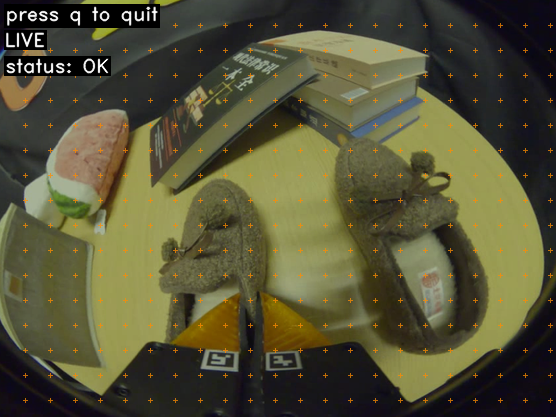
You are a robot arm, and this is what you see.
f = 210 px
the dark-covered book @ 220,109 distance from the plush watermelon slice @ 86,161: 25.9 cm
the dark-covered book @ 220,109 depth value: 22.3 cm
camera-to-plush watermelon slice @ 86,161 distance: 23.9 cm
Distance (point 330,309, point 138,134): 55.2 cm
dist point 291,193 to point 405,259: 14.8 cm
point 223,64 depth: 27.5 cm
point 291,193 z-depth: 24.3 cm
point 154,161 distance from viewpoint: 26.5 cm
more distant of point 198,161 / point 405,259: point 198,161
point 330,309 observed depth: 15.9 cm
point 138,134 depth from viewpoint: 40.8 cm
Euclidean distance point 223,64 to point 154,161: 22.7 cm
